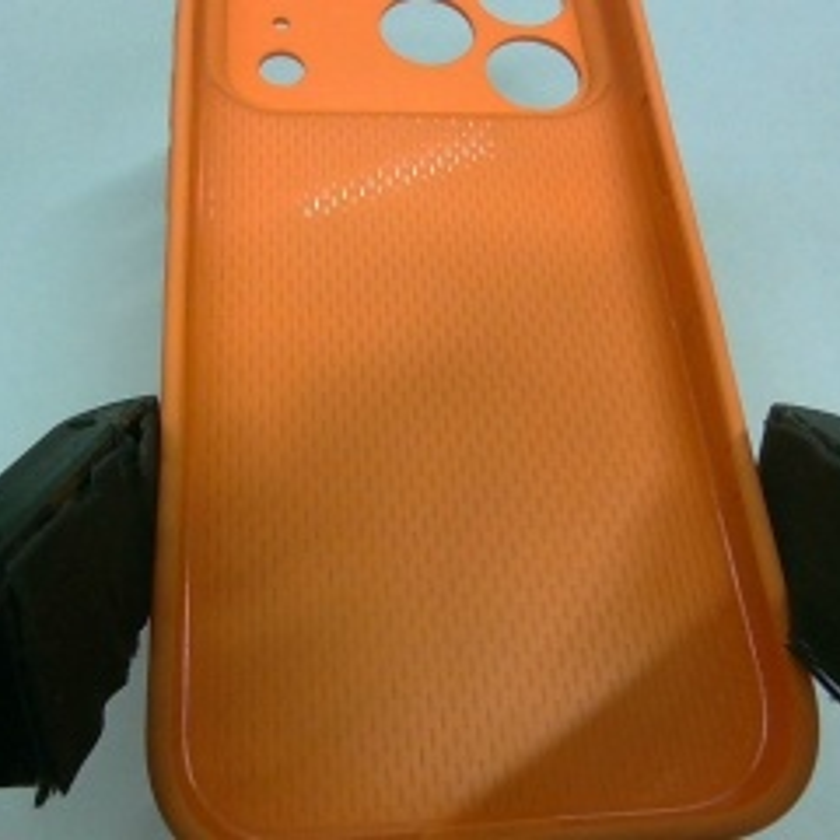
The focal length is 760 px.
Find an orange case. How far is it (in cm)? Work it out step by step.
Pixel: (467, 631)
Edge pixels: (166, 418), (740, 418)
Apparent span = 740 − 166 = 574 px
True span ≈ 6.9 cm
Distance = focal length × true span / apparent span = 760 × 6.9 / 574 = 9.1 cm
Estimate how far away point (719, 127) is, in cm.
19.6
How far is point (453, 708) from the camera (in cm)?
8.5
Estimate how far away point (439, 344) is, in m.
0.10
